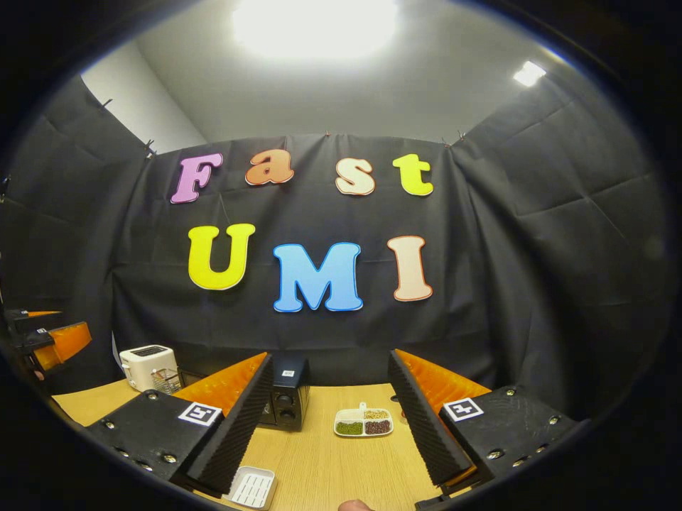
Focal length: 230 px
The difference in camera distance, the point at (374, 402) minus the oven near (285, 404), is 17.0cm.
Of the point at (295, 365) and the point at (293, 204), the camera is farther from the point at (293, 204).
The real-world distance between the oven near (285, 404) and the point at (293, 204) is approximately 84.0cm.
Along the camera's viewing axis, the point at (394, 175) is 103.2cm out.
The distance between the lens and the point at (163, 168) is 95.9cm.
